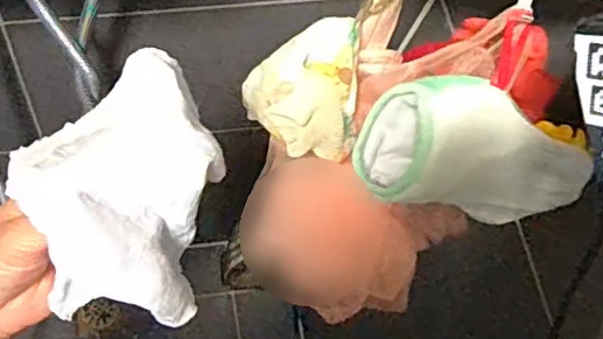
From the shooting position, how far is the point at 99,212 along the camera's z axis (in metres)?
0.30

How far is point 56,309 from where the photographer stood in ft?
1.15

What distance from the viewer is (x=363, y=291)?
55.8 cm

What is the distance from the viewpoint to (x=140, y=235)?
1.075 ft

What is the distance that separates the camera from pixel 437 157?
1.423ft

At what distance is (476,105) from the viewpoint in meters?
0.42

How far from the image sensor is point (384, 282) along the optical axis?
54.9 centimetres

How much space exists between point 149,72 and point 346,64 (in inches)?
6.52

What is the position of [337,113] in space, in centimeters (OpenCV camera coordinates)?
(2.4, -4.1, 48.5)

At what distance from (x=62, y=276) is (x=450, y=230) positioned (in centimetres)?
36.2

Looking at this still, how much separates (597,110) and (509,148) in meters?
0.17

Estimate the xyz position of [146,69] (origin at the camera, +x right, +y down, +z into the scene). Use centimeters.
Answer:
(-8.4, -5.4, 34.3)

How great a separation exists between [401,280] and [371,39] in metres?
0.19

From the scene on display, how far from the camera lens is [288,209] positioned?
599mm

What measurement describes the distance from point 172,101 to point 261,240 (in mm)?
302

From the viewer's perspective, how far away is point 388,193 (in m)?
0.45

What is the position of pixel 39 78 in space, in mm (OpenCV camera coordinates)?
(-305, -106, 722)

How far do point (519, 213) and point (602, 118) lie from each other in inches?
9.59
